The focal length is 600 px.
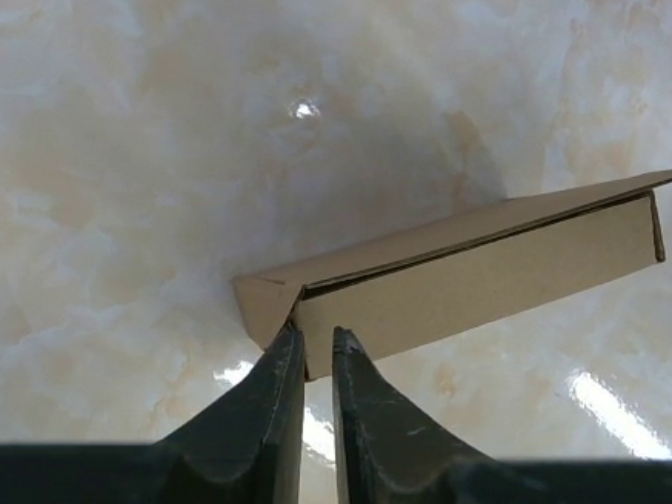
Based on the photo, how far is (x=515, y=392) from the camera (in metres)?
0.284

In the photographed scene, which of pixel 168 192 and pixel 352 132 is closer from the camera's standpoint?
pixel 168 192

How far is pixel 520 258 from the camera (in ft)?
0.602

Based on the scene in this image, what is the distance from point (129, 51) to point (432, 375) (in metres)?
0.185

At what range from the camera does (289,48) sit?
246 mm

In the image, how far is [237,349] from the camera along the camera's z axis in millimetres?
243

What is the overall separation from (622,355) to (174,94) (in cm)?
24.4

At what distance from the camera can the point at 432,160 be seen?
10.50 inches

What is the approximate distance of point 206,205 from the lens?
237 millimetres

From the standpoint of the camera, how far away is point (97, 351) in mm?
226

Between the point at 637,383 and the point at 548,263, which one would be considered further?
the point at 637,383

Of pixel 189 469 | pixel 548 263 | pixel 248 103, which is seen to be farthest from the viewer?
pixel 248 103

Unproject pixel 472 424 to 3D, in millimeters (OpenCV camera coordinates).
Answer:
(63, 80, 277)

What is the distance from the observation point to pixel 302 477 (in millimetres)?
253

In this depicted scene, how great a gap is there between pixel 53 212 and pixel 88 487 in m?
0.211

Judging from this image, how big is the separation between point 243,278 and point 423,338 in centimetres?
8.8

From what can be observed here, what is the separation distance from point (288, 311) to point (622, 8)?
240 millimetres

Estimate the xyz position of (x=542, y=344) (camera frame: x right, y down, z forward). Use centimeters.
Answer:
(9.7, 4.4, 28.7)

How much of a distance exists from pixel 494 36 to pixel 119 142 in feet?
0.558

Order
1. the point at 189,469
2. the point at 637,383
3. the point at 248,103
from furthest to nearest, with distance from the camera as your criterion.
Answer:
1. the point at 637,383
2. the point at 248,103
3. the point at 189,469

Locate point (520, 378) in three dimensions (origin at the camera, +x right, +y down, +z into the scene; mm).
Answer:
(87, 60, 284)

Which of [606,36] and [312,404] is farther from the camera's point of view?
[606,36]

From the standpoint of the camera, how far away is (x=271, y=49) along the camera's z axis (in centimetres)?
24.4
